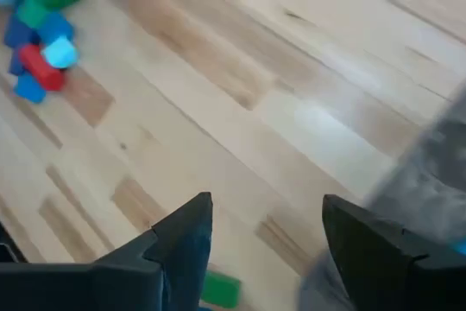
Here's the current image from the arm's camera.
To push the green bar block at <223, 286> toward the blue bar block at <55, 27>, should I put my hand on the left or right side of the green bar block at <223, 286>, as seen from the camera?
right

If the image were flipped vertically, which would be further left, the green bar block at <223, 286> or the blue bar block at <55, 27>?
the blue bar block

